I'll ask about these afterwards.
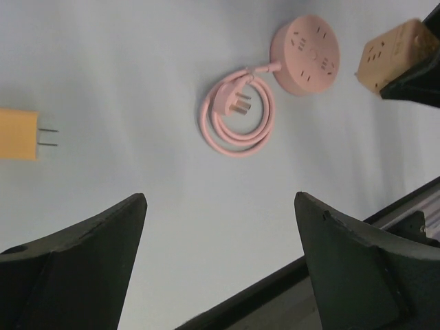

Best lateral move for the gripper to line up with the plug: right.
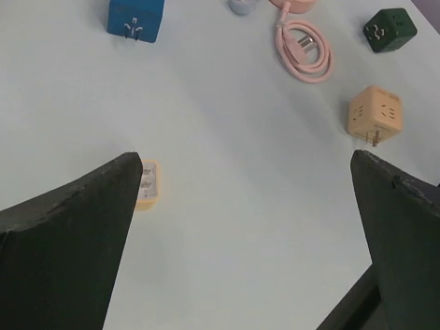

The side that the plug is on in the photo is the left.
